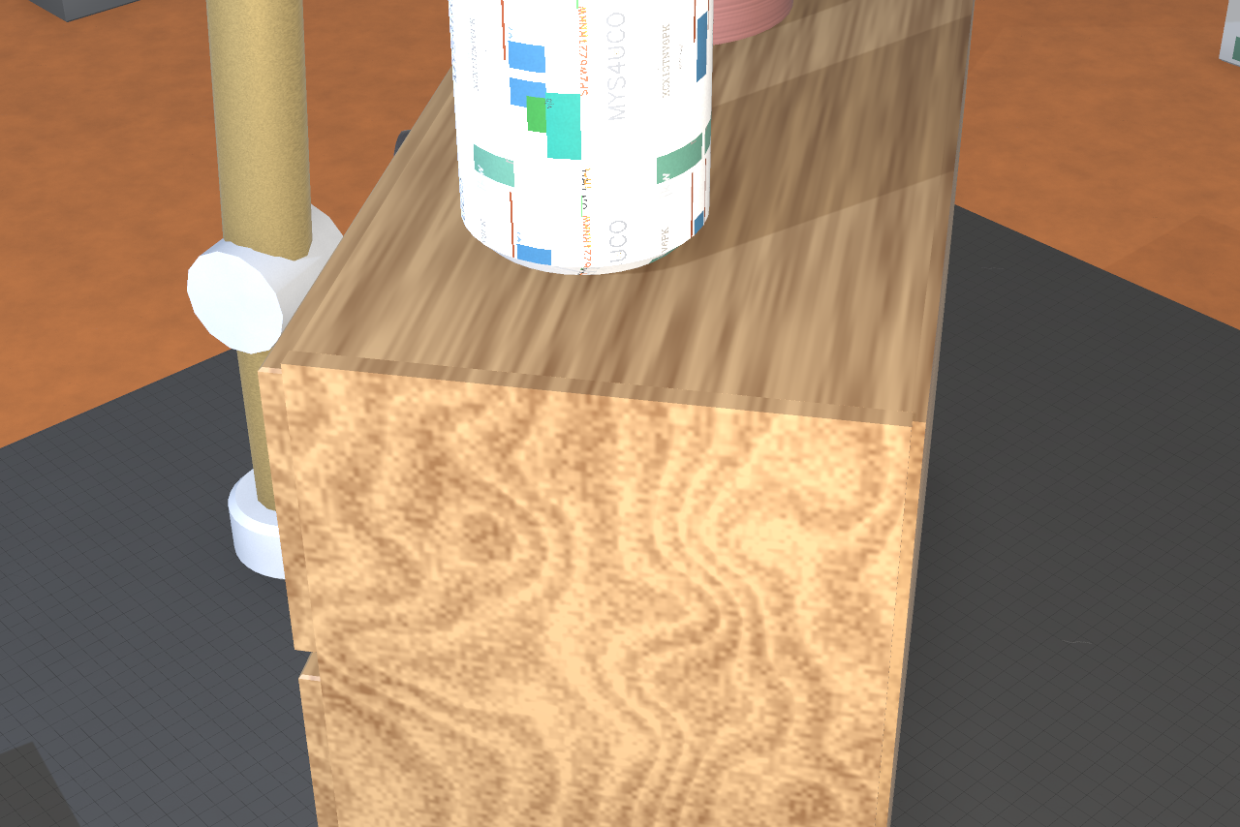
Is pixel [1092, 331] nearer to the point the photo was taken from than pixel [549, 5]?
nope
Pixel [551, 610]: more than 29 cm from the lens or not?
yep
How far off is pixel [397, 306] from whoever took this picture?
55.4 cm
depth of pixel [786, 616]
54.4 cm
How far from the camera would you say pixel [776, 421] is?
50.8 cm
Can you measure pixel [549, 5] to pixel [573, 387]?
10.1 cm
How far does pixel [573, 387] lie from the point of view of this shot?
51.8 cm
